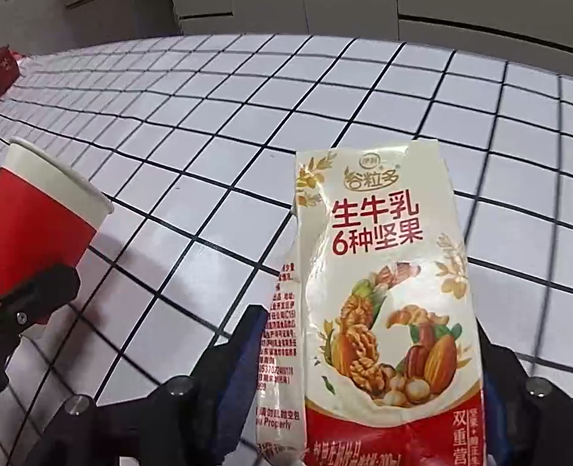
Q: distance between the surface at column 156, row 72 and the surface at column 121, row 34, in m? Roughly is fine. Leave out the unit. 1.99
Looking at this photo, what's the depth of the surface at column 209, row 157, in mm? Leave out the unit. 249
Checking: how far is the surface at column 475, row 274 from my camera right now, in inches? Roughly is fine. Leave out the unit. 6
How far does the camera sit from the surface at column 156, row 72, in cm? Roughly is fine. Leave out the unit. 37
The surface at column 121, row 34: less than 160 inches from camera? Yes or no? yes
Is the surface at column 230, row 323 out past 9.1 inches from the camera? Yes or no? no
